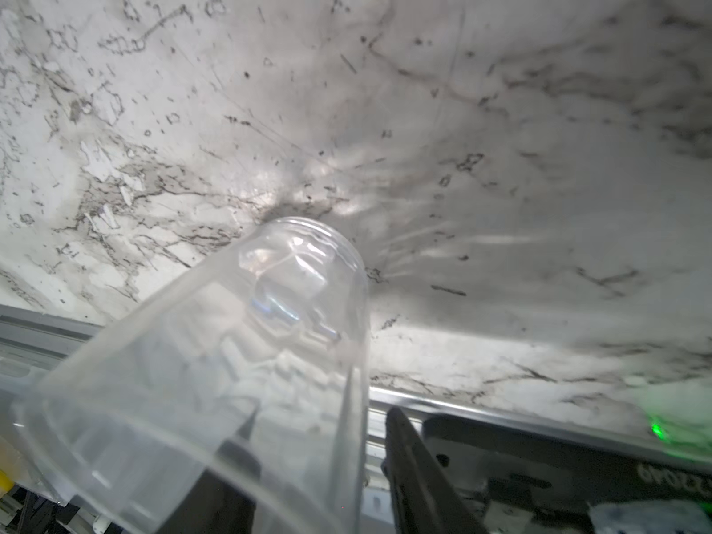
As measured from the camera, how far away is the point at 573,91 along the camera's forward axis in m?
0.075

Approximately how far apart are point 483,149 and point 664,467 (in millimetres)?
140

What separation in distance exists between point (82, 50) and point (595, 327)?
191 millimetres

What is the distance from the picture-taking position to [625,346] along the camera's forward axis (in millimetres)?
109

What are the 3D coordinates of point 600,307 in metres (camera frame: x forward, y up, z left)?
(0.103, -0.011, -0.075)

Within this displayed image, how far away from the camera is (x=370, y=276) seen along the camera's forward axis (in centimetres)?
11.4

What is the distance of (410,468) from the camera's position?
7.3 cm

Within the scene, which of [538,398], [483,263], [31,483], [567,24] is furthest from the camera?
[31,483]

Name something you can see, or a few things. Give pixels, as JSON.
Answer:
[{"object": "clear tumbler", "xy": [276, 324]}]

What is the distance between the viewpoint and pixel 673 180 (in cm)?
8.2

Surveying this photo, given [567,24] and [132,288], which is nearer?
[567,24]

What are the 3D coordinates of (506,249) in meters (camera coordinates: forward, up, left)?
(0.099, 0.005, -0.046)

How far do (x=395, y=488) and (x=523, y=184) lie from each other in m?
0.088

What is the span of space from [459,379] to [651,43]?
11.0cm

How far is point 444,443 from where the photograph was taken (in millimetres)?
142

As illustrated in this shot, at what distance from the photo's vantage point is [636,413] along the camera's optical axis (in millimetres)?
123

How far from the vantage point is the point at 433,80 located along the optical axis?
78 millimetres

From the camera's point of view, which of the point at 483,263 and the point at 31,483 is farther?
the point at 31,483
